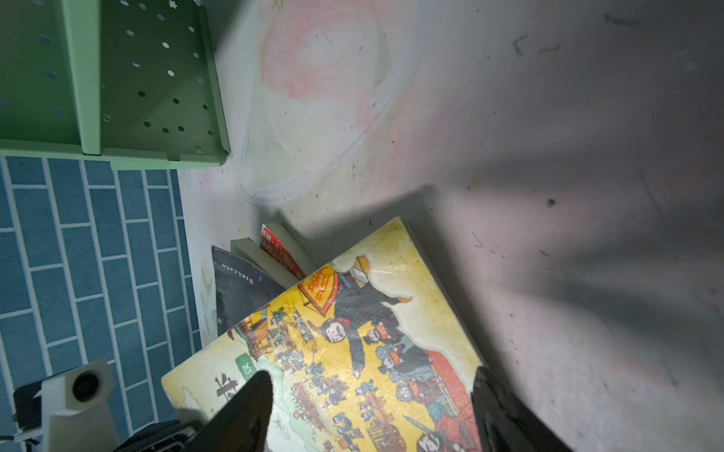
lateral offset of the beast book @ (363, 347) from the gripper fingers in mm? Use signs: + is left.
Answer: 2
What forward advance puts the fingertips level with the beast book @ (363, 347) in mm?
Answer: 41
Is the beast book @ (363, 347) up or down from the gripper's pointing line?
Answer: down
